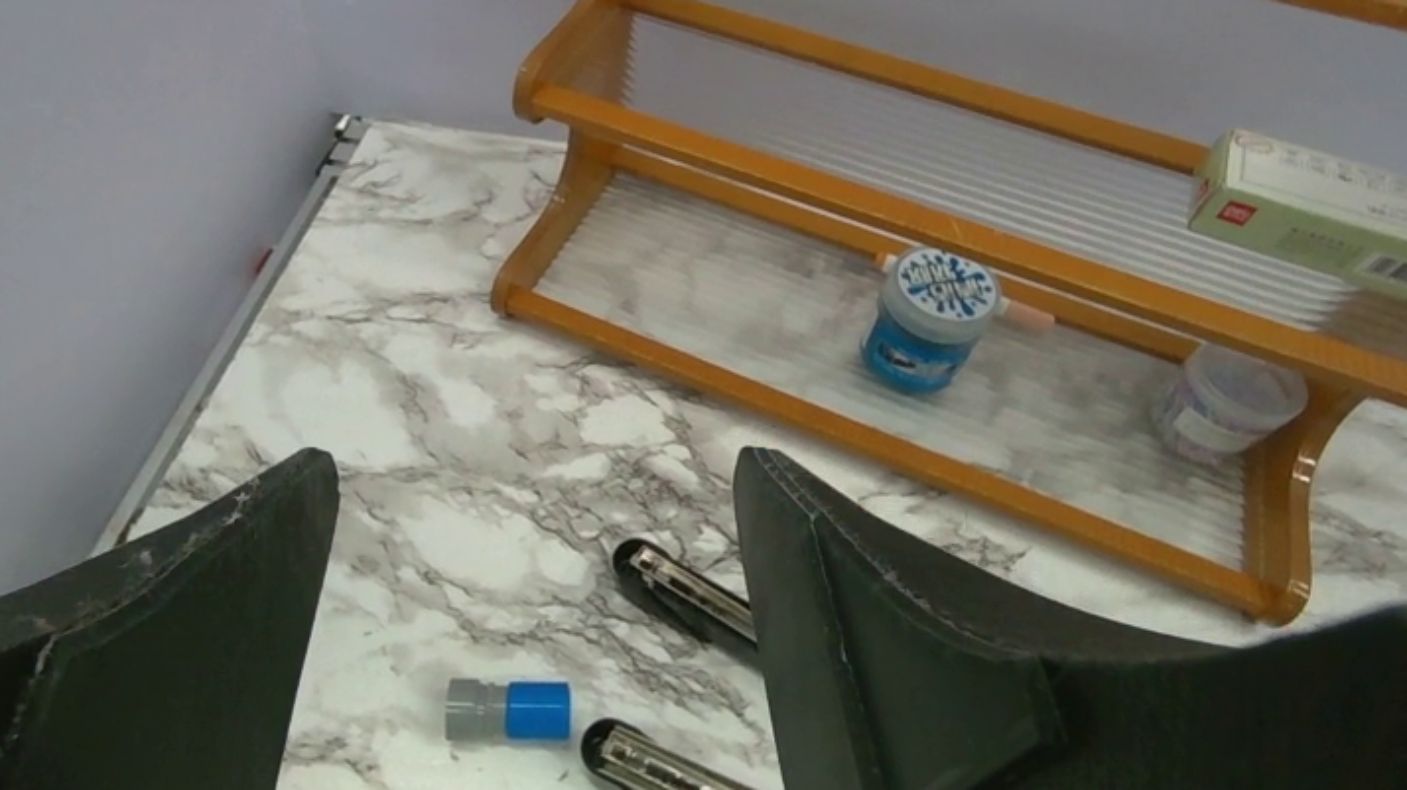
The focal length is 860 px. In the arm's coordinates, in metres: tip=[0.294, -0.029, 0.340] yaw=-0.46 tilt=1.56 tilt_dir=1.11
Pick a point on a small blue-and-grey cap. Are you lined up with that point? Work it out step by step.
Small blue-and-grey cap: pixel (507, 712)
Where the gripper would land, going straight down: below the picture
Gap right in the picture ~ -0.017 m
Gap up in the picture ~ 0.047 m
Picture right, in the arm's axes = (cos(yaw), sin(yaw)) = (cos(-0.46), sin(-0.46)) = (0.896, -0.444)
Picture up, in the arm's axes = (-sin(yaw), cos(yaw)) = (0.444, 0.896)
Move = gap right * picture right + gap up * picture up = -0.017 * (0.896, -0.444) + 0.047 * (0.444, 0.896) = (0.006, 0.050) m
Goal = tip + move = (0.294, -0.029) + (0.006, 0.050) = (0.300, 0.021) m
Length of the move = sqrt(0.006**2 + 0.050**2) = 0.050 m
Lined up (within 0.02 m)? 0.050 >= 0.02, so no
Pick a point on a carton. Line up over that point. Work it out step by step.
Carton: pixel (1305, 201)
Where the gripper would land, going straight down: below the picture
Gap right in the picture ~ 0.360 m
Gap up in the picture ~ 0.232 m
Picture right, in the arm's axes = (cos(yaw), sin(yaw)) = (cos(-0.46), sin(-0.46)) = (0.896, -0.444)
Picture up, in the arm's axes = (-sin(yaw), cos(yaw)) = (0.444, 0.896)
Move = gap right * picture right + gap up * picture up = 0.360 * (0.896, -0.444) + 0.232 * (0.444, 0.896) = (0.426, 0.048) m
Goal = tip + move = (0.294, -0.029) + (0.426, 0.048) = (0.720, 0.019) m
Length of the move = sqrt(0.426**2 + 0.048**2) = 0.429 m
Already lined up (within 0.02 m)? 0.429 >= 0.02, so no
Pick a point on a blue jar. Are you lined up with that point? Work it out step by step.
Blue jar: pixel (929, 320)
Where the gripper would land, going straight down: below the picture
Gap right in the picture ~ 0.220 m
Gap up in the picture ~ 0.248 m
Picture right, in the arm's axes = (cos(yaw), sin(yaw)) = (cos(-0.46), sin(-0.46)) = (0.896, -0.444)
Picture up, in the arm's axes = (-sin(yaw), cos(yaw)) = (0.444, 0.896)
Move = gap right * picture right + gap up * picture up = 0.220 * (0.896, -0.444) + 0.248 * (0.444, 0.896) = (0.307, 0.125) m
Goal = tip + move = (0.294, -0.029) + (0.307, 0.125) = (0.601, 0.096) m
Length of the move = sqrt(0.307**2 + 0.125**2) = 0.331 m
Lined up (within 0.02 m)? 0.331 >= 0.02, so no
